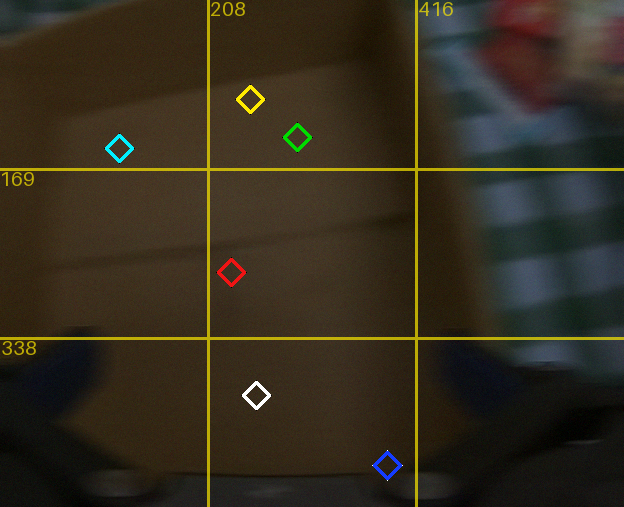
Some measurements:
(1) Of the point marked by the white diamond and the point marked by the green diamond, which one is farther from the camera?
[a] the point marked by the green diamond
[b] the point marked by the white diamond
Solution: a
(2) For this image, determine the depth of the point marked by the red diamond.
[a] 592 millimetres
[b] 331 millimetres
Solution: b
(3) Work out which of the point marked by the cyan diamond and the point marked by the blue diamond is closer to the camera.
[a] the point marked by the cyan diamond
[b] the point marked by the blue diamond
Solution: b
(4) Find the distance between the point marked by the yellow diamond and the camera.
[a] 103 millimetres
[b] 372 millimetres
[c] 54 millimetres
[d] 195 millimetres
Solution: b
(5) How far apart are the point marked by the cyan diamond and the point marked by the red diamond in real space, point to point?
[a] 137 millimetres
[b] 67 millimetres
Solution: a
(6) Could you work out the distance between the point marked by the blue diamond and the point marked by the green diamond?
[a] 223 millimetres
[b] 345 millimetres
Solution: a
